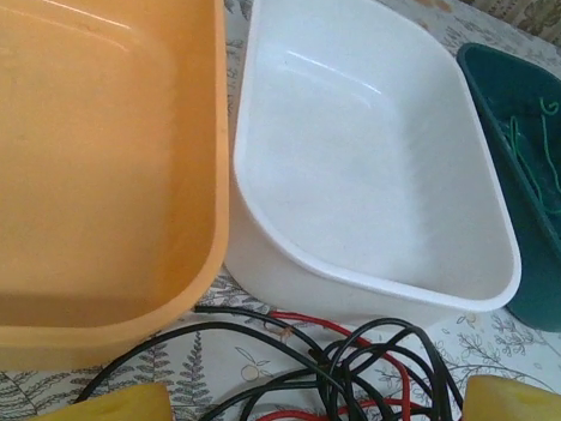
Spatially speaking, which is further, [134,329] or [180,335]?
[180,335]

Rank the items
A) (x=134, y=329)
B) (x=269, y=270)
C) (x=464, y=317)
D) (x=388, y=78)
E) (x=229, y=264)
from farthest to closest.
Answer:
(x=388, y=78), (x=464, y=317), (x=229, y=264), (x=269, y=270), (x=134, y=329)

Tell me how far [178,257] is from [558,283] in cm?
22.1

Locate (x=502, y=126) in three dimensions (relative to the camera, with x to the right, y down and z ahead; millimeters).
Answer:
(218, -82, 447)

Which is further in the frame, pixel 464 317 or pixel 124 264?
pixel 464 317

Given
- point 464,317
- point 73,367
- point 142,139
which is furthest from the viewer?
point 464,317

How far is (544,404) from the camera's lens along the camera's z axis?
0.072m

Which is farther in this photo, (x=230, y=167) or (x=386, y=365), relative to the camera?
(x=386, y=365)

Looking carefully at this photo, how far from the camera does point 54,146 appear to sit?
0.238 m

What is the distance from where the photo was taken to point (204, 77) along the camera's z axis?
0.795 feet

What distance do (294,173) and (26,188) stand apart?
14.8 centimetres

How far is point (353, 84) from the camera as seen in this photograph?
14.96 inches

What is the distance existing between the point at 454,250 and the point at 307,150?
11.5cm

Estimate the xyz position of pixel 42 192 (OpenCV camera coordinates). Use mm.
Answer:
(-110, -8, 222)

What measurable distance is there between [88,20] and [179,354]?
209mm

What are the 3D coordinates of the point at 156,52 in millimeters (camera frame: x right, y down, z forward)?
(-77, -99, 302)

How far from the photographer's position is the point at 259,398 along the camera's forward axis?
0.210 m

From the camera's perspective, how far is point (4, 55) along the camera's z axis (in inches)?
10.12

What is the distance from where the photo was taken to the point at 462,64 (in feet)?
1.147

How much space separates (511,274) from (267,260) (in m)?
0.128

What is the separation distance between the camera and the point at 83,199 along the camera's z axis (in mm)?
228

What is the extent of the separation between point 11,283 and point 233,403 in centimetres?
10.4

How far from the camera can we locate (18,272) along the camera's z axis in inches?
7.77
